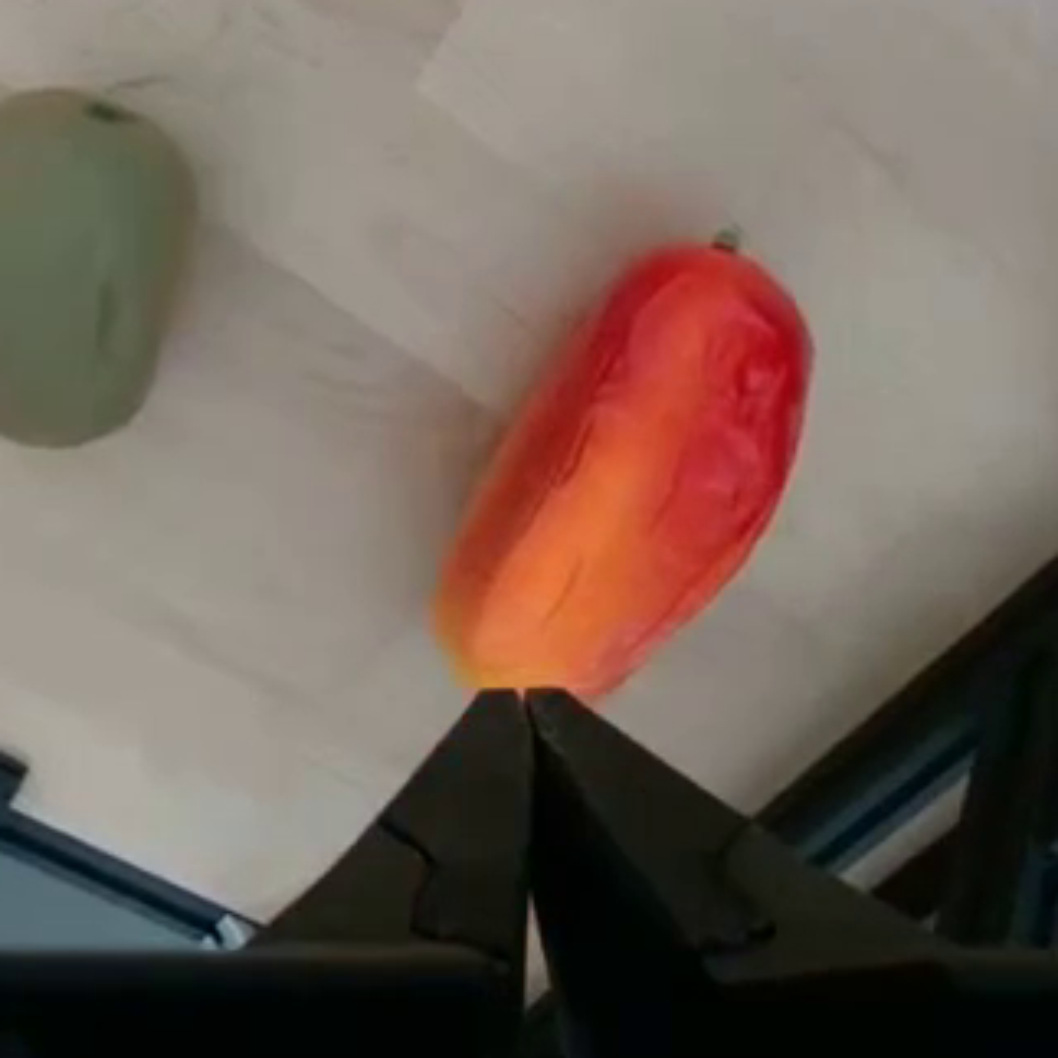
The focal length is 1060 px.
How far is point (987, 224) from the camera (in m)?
0.233
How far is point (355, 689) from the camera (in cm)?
29.6
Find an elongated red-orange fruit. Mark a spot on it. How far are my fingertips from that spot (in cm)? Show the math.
Where the fingertips would meet: at (514, 728), depth ≈ 10.9 cm
Elongated red-orange fruit: at (623, 506), depth ≈ 21.1 cm
Forward = object depth - fingertip depth = 21.1 - 10.9 = 10.2 cm
Right of the fingertips ≈ 3.2 cm
Down from the fingertips ≈ -2.7 cm
Distance = sqrt(forward^2 + right^2 + down^2) = sqrt(10.2^2 + 3.2^2 + (-2.7)^2) = 11.0 cm
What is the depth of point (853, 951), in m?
0.056
